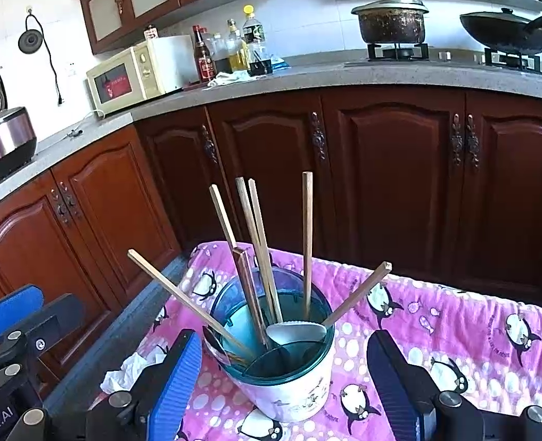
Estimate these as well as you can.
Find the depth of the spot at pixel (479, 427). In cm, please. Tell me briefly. Depth: 5.4 cm.
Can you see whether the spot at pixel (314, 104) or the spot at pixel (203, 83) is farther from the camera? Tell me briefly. The spot at pixel (203, 83).
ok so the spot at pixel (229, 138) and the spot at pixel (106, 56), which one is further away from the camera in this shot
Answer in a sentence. The spot at pixel (106, 56) sits farther back.
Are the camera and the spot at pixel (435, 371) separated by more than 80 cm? No
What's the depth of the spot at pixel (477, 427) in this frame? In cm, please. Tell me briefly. Estimated at 5.4 cm.
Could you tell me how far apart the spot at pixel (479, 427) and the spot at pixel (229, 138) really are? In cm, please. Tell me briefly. Close to 107.0 cm.
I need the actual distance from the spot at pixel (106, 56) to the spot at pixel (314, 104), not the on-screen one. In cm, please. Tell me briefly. ~143.2 cm
